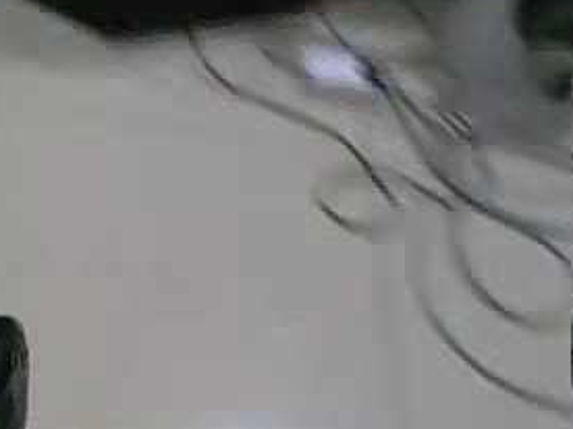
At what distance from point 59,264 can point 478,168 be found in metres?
0.642

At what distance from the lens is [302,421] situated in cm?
88.7

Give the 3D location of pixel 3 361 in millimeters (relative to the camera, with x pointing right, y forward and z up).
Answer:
(-32, 93, -17)

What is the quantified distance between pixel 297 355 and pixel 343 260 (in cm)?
17.0

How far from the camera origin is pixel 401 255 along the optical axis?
1.097 metres

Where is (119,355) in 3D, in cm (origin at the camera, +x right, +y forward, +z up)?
(-18.0, 89.2, -15.2)

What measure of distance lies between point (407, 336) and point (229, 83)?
0.509 metres

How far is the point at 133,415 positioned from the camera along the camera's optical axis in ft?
2.781

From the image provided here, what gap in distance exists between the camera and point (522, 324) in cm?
105.7

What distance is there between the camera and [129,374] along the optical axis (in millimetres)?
879

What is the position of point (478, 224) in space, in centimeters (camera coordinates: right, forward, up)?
(26.1, 117.7, -1.5)

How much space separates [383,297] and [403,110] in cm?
40.8

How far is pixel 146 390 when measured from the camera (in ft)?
2.853

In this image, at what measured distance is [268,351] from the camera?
0.938 meters

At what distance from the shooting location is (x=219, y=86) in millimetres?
1285

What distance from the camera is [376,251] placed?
109.3 centimetres

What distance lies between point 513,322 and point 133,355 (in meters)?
0.473
